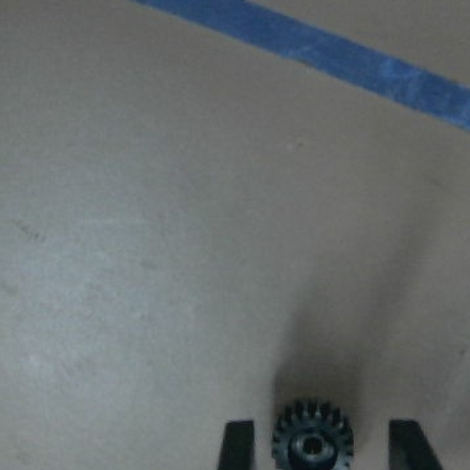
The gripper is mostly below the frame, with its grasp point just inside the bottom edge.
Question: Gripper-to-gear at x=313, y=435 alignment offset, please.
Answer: Left 2 millimetres, up 7 millimetres.

